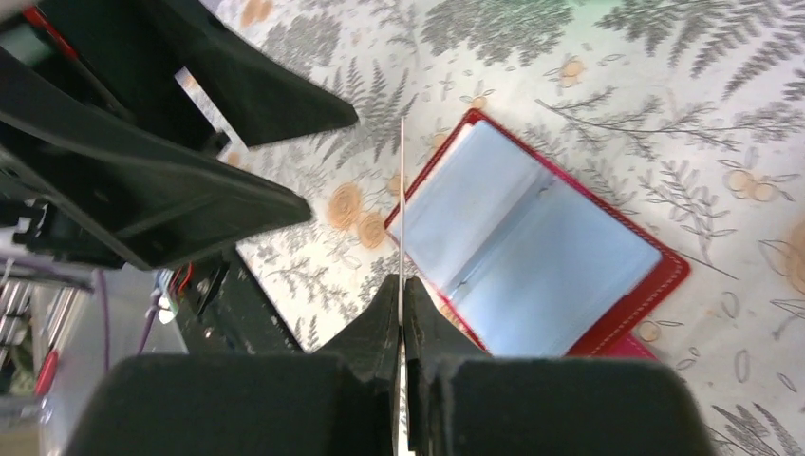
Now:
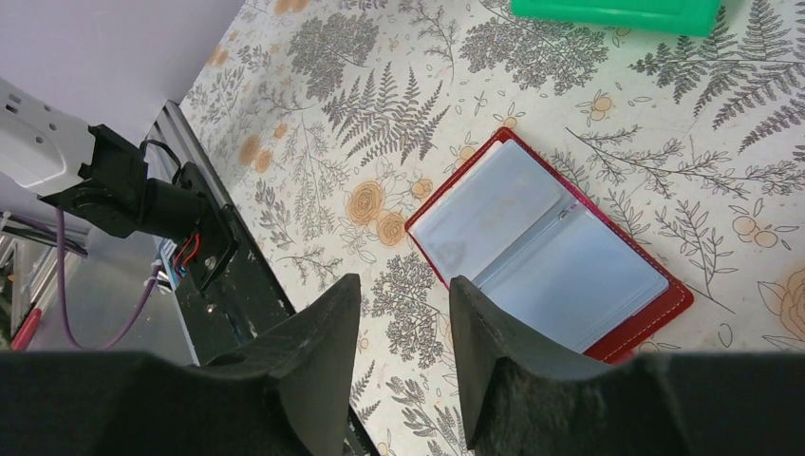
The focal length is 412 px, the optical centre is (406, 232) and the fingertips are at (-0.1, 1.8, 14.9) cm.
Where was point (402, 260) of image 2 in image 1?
[385, 262]
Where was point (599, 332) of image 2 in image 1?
[591, 316]
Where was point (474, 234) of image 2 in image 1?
[450, 226]
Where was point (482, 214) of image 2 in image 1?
[456, 204]
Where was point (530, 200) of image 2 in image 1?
[504, 183]
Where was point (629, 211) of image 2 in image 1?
[612, 180]
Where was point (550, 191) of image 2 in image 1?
[524, 170]
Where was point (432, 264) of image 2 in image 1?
[414, 263]
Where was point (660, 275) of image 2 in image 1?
[650, 246]
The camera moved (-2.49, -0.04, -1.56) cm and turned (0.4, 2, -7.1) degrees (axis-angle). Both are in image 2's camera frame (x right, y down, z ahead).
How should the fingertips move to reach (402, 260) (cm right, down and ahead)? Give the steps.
In image 1: (385, 262)
Lens distortion: small
With the camera's turn undone = (385, 262) rotated by (-0.4, -2, 7.1) degrees = (367, 261)
Parallax in x = 367 - 402 = -35 px
Pixels from centre = 367 - 406 = -39 px
Depth = (focal length * move right - pixels from centre * move ahead) / parallax = (412 * (-2.49) - (-39) * (-1.56)) / (-35) = (-1025.88 - 60.84) / (-35) = -1086.72 / (-35) = 31.0 cm
Right of the camera = (x - centre x) * depth / focal length = (402 - 406) * 31.0 / 412 = -0.3 cm
Down from the camera = (y - centre y) * depth / focal length = (260 - 232) * 31.0 / 412 = 2.1 cm
Offset = (right, down, depth) - fingertips = (-0.3, 2.1, 31.0) - (-0.1, 1.8, 14.9) = (-0.2, 0.3, 16.1) cm
Between the fingers? no
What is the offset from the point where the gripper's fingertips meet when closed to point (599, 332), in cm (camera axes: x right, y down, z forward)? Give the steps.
In image 1: (591, 316)
Lens distortion: small
With the camera's turn undone = (591, 316) rotated by (-0.4, -2, 7.1) degrees = (563, 339)
Parallax in x = 563 - 599 = -36 px
Pixels from centre = 563 - 406 = 157 px
Depth = (focal length * move right - pixels from centre * move ahead) / parallax = (412 * (-2.49) - 157 * (-1.56)) / (-36) = (-1025.88 - (-244.92)) / (-36) = -780.96 / (-36) = 21.7 cm
Right of the camera = (x - centre x) * depth / focal length = (599 - 406) * 21.7 / 412 = 10.2 cm
Down from the camera = (y - centre y) * depth / focal length = (332 - 232) * 21.7 / 412 = 5.3 cm
Offset = (right, down, depth) - fingertips = (10.2, 5.3, 21.7) - (-0.1, 1.8, 14.9) = (10.3, 3.5, 6.8) cm
Between the fingers? no
